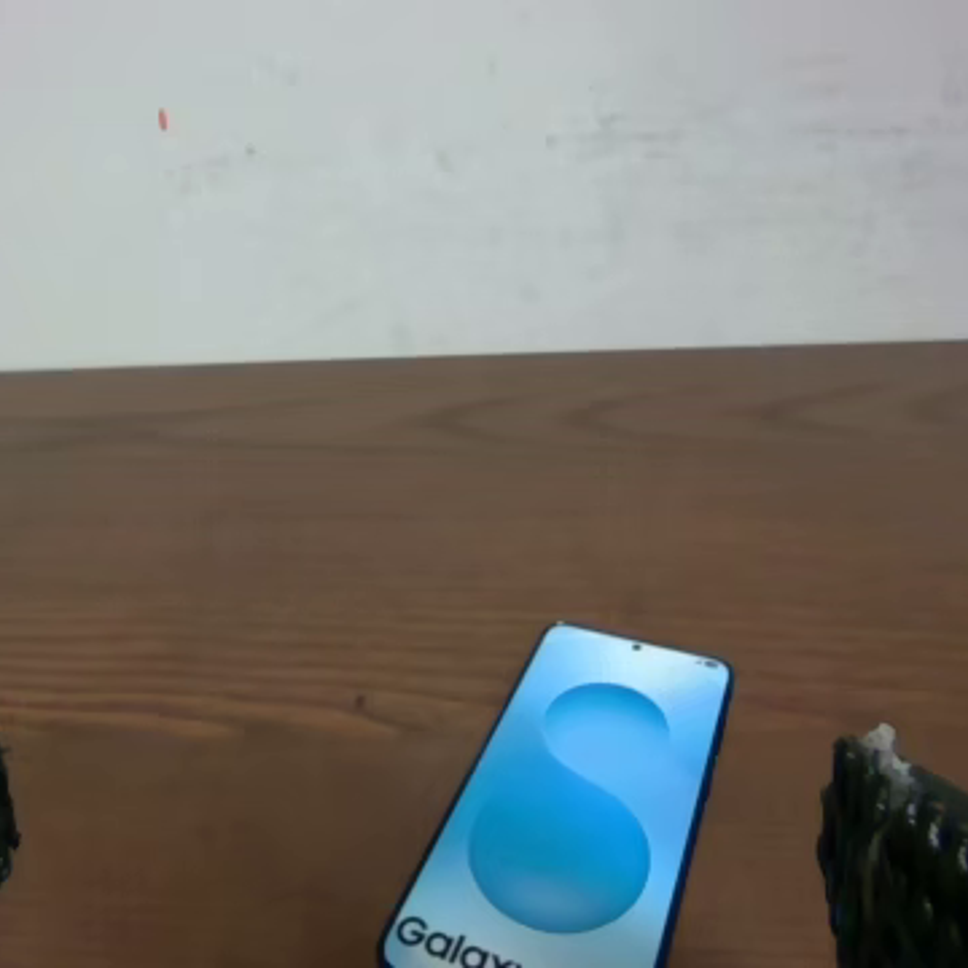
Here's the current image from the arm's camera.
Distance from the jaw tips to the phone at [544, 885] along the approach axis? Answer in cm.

10.8

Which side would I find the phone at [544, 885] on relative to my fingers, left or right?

right

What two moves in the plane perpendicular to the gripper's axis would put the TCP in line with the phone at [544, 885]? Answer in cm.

right by 3.6; down by 14.7

